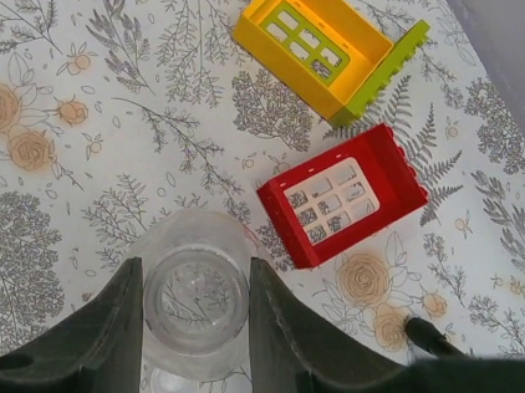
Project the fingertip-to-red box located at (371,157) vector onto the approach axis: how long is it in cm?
I'd say 18.2 cm.
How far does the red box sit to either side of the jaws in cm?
My estimate is 12.5 cm right.
